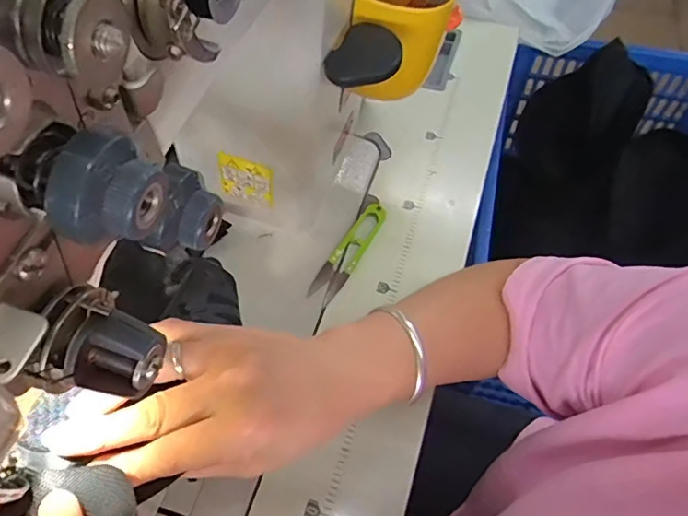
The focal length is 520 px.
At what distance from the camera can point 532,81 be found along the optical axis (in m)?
0.970

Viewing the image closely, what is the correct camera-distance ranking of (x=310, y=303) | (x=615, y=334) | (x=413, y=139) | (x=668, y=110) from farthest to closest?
(x=668, y=110)
(x=413, y=139)
(x=310, y=303)
(x=615, y=334)

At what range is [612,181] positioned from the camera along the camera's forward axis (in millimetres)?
966

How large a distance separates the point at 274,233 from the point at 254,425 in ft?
0.995

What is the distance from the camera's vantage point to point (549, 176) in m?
1.025

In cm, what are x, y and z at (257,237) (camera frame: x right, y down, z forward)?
(-8.3, -2.0, 50.1)

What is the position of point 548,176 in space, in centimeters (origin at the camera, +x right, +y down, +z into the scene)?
(40.0, -16.0, 102.3)

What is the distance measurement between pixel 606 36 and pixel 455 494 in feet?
5.911

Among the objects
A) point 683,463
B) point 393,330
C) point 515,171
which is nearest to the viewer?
point 683,463

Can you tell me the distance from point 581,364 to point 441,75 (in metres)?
0.424

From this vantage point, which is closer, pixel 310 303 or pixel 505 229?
pixel 310 303

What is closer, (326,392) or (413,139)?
(326,392)

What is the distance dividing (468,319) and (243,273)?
226 millimetres

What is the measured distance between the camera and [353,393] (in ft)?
0.881

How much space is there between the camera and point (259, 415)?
22.2cm

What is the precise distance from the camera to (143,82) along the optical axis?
0.461ft

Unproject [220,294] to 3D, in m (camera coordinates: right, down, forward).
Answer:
(-0.078, 0.023, 0.331)

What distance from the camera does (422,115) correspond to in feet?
1.931

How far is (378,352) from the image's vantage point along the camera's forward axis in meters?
0.289

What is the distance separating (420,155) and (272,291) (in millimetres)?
227

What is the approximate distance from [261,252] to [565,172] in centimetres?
73.0

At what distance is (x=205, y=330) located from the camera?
0.260 metres

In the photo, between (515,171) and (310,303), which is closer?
(310,303)
